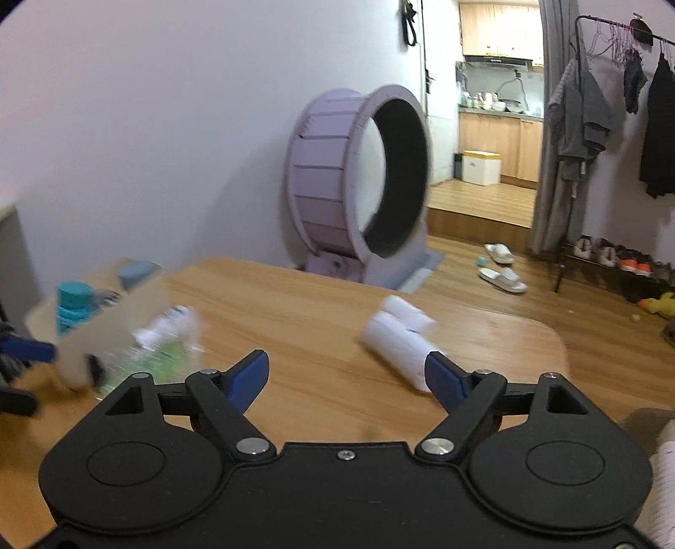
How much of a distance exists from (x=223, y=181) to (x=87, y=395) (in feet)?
3.139

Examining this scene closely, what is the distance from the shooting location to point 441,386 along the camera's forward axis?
11.7 centimetres

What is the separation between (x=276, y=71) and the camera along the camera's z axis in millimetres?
1054

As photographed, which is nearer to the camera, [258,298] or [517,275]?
[258,298]

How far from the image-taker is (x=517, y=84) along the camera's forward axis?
8.883 ft

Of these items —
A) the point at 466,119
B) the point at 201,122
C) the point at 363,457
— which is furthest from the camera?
the point at 466,119

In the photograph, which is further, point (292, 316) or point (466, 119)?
point (466, 119)

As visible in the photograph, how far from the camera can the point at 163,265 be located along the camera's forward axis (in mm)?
936

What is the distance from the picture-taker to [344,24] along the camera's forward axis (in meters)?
1.241

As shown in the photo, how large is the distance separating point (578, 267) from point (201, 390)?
192.3cm

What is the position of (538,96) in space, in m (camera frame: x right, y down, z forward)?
(2.188, -2.075, 2.630)

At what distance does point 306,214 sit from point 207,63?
0.694 metres

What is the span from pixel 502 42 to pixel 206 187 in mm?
3432

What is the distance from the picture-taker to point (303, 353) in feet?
1.022

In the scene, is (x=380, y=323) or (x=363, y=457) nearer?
(x=363, y=457)

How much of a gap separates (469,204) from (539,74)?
221.1 centimetres

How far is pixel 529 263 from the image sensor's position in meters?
1.613

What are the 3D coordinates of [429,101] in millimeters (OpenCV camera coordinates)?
(692, -1472, 2250)

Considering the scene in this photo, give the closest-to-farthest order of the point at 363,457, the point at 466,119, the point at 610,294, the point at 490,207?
the point at 363,457, the point at 610,294, the point at 490,207, the point at 466,119

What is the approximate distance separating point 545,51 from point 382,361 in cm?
190.8

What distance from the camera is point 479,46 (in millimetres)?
2544

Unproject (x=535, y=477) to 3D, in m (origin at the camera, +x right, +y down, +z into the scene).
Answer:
(0.033, 0.035, 0.040)

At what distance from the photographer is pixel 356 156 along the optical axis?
3.304ft
